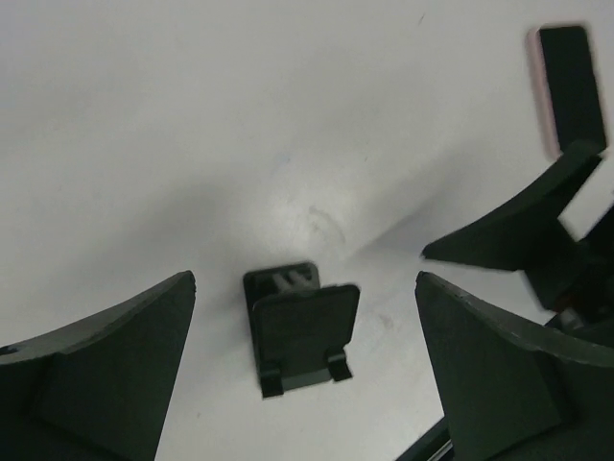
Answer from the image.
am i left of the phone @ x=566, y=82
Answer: yep
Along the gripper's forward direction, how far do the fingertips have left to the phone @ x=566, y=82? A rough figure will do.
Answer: approx. 32 centimetres
